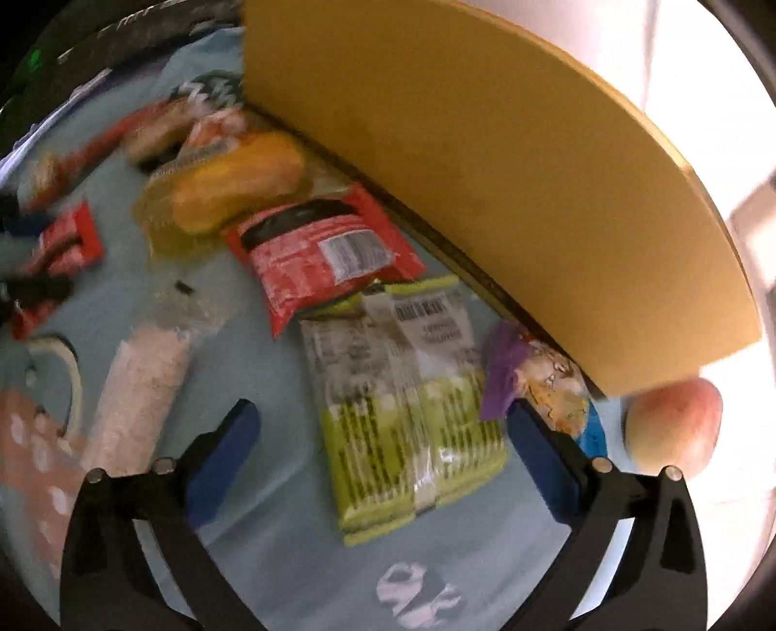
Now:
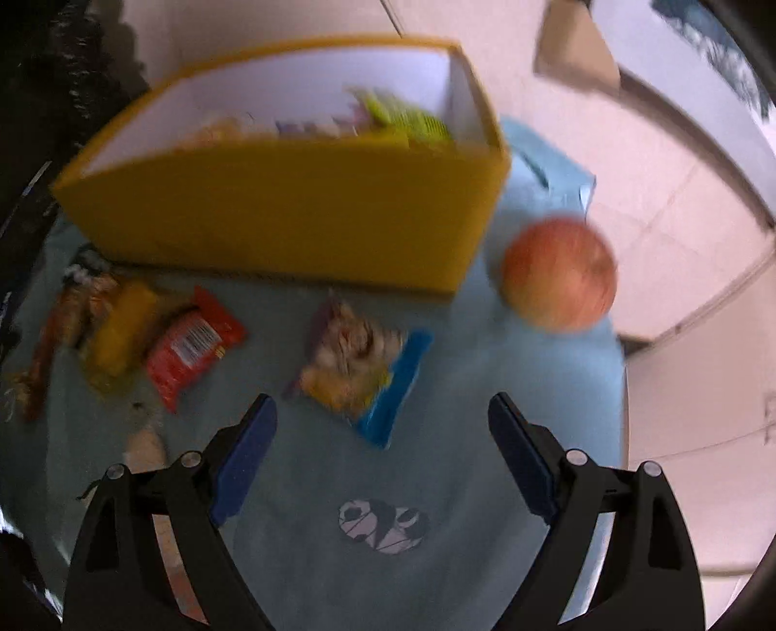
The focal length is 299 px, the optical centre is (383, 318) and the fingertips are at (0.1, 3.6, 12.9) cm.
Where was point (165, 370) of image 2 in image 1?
[295, 267]
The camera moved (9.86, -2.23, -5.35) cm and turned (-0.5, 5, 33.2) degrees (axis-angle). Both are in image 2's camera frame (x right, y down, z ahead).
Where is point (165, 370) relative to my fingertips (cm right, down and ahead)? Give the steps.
In image 1: (295, 267)
Lens distortion: too large to triangulate
Depth by eye ≈ 15.1 cm
Right of the camera ≈ -14.0 cm
Down from the camera ≈ 3.3 cm
Offset = (right, down, depth) - fingertips = (-14.0, 3.3, 15.1) - (0.1, 3.6, 12.9) = (-14.1, -0.3, 2.2) cm
Between the fingers? no
